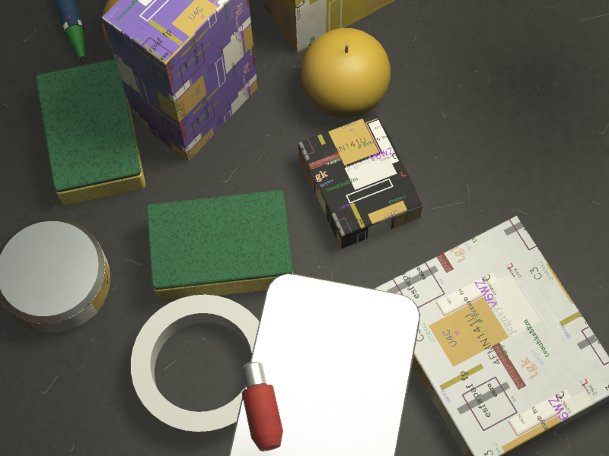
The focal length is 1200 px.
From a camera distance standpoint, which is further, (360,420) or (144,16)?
(144,16)

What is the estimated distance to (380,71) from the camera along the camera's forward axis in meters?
0.947

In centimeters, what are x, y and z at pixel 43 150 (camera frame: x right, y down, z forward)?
(-21.5, -6.4, 98.6)

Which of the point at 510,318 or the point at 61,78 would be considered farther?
the point at 61,78

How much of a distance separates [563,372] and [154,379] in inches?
11.95

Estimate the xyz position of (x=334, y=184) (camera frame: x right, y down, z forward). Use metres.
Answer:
(0.023, -0.034, 0.939)

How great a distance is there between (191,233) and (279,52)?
0.194 m

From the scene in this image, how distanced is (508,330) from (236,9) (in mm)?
310

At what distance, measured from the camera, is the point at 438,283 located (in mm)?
906

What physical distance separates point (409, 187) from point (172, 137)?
0.193 m

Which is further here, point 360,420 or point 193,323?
point 193,323

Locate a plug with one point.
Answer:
(261,408)

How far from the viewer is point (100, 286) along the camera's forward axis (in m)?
0.909

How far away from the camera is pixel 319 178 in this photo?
941 mm

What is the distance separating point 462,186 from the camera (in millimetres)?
969

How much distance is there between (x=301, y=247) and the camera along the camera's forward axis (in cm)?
95.1

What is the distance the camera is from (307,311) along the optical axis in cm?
64.0

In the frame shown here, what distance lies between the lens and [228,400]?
0.906m
